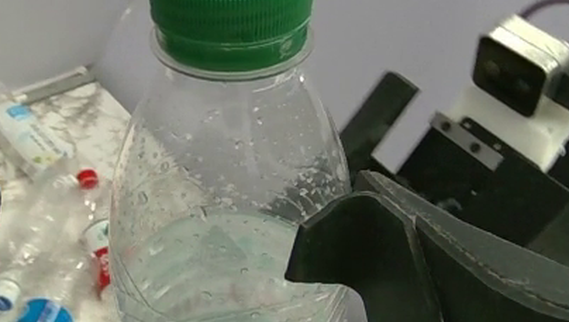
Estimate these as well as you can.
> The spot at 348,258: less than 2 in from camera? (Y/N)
N.
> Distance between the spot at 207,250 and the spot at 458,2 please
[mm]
Approximately 866 mm.
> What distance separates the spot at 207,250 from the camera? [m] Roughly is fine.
Approximately 0.13 m.
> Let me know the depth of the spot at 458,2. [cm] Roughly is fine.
Approximately 92 cm.
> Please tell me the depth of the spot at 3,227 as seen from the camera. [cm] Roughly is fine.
Approximately 77 cm.
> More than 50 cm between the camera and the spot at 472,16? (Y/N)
Y.
